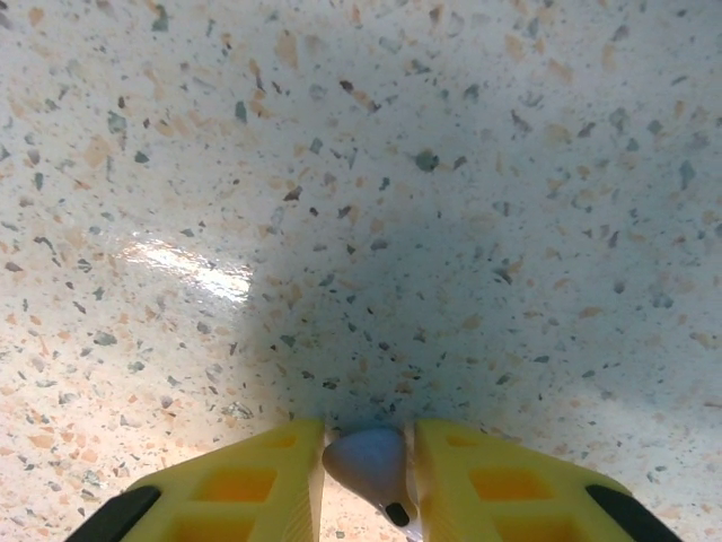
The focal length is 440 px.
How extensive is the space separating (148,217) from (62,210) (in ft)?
0.051

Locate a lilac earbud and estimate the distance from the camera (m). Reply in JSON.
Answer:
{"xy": [367, 461], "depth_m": 0.084}

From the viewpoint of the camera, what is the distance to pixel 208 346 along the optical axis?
0.282 ft

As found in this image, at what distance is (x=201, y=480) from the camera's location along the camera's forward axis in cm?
6.7

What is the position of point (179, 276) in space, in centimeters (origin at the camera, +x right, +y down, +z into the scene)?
(-3.4, 0.0, 8.1)

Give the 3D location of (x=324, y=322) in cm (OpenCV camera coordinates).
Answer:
(-0.7, 0.9, 8.3)

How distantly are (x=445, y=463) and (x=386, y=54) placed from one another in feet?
0.209

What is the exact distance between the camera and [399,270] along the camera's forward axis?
0.259 ft

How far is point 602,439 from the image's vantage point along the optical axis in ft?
0.297

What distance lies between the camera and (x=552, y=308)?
0.263 ft

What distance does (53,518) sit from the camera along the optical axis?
0.345 feet

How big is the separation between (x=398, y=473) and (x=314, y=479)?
18 millimetres

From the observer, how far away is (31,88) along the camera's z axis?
0.070m

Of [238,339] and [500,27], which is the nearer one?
[500,27]

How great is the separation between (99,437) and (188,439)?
0.066 feet

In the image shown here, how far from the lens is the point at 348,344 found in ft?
0.278

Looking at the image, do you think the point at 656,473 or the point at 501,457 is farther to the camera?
the point at 656,473
